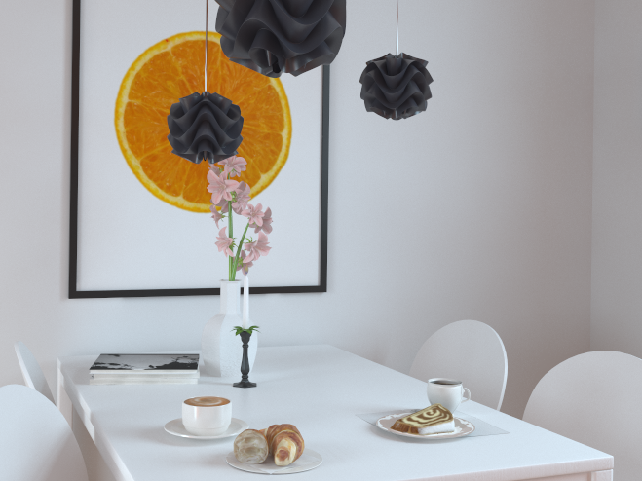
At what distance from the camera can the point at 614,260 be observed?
3068mm

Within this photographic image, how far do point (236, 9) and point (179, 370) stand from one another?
86cm

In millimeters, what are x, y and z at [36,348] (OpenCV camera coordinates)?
(-804, 304, 2422)

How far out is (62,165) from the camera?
2426mm

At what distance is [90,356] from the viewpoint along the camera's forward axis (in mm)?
2429

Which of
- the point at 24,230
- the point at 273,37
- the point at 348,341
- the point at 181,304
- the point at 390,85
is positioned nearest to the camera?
the point at 273,37

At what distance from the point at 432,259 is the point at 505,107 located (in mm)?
593

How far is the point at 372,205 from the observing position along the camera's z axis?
2.82 m

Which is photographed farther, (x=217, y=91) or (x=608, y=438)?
(x=217, y=91)

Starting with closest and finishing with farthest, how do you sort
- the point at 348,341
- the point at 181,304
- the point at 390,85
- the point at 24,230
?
1. the point at 390,85
2. the point at 24,230
3. the point at 181,304
4. the point at 348,341

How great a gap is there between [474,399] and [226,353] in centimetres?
77

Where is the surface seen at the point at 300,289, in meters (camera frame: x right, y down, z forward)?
(-0.06, 0.15, 2.71)

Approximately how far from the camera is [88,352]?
97.6 inches

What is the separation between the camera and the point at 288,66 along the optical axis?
1928 millimetres

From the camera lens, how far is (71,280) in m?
2.44

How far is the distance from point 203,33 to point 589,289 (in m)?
1.66

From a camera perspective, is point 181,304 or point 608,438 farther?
point 181,304

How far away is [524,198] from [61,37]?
5.39 ft

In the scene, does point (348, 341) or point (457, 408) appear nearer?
point (457, 408)

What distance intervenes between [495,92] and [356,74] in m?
0.53

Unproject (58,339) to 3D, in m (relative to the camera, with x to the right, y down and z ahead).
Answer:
(-0.75, 0.28, 2.45)

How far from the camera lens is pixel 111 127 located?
2.47m

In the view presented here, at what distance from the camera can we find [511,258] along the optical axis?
3039mm
